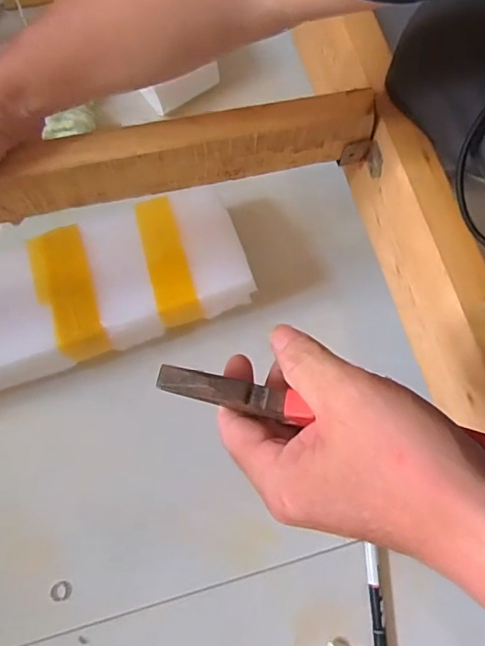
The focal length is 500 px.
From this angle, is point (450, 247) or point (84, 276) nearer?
point (450, 247)

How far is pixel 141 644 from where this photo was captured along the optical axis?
0.584 meters

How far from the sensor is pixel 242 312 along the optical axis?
66.7 cm

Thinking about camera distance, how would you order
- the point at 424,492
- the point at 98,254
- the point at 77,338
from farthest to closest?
the point at 98,254
the point at 77,338
the point at 424,492

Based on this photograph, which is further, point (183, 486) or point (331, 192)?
point (331, 192)

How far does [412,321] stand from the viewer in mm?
514

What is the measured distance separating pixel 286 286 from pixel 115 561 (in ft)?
1.322

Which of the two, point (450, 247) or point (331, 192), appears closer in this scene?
point (450, 247)

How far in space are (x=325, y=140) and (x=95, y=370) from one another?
41.4 centimetres

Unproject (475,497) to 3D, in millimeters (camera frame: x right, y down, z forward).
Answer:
(88, 65, 193)

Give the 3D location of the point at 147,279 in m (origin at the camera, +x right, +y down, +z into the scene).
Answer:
(-0.117, -0.055, 0.614)

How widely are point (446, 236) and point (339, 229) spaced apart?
30.0cm

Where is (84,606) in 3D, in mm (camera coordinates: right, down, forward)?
(-179, 321, 596)

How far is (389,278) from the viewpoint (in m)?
0.541

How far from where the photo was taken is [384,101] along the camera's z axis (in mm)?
461

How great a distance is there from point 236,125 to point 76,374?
0.400 meters

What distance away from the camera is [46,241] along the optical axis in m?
0.641

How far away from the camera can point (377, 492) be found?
8.11 inches

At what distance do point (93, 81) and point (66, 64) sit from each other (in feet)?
0.068

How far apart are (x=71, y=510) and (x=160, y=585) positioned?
14.0cm

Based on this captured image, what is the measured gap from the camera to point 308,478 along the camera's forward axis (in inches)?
8.69

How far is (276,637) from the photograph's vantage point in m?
0.591

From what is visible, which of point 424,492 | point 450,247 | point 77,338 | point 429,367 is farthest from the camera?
point 77,338
